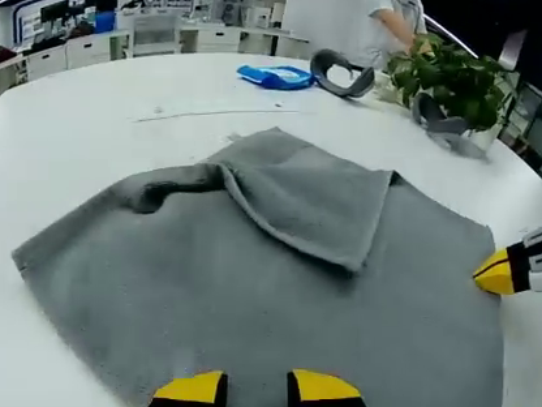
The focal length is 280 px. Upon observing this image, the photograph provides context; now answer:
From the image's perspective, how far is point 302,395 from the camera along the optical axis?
7.3 cm

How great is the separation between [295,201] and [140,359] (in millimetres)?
180

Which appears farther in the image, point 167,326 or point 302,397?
point 167,326

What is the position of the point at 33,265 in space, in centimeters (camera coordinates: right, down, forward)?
(-17.7, 3.7, 14.4)

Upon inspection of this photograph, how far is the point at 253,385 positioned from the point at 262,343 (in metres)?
0.027

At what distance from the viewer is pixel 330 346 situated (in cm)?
15.0

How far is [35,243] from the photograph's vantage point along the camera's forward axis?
155 millimetres

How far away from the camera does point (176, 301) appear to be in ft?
0.510

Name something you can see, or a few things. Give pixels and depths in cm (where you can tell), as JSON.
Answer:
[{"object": "table", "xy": [17, 151]}, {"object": "towel", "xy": [253, 269], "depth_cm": 18.8}]

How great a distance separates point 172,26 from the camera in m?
2.115

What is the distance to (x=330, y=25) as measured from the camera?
8.921 feet

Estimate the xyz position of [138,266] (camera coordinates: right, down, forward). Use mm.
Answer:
(-89, 40, 167)

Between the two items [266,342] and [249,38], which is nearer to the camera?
[266,342]

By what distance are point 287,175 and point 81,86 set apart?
0.566 metres

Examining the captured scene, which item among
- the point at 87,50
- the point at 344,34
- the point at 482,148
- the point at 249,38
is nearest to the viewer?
the point at 482,148

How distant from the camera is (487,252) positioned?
259 millimetres

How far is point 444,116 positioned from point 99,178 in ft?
2.544

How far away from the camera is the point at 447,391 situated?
12.9cm
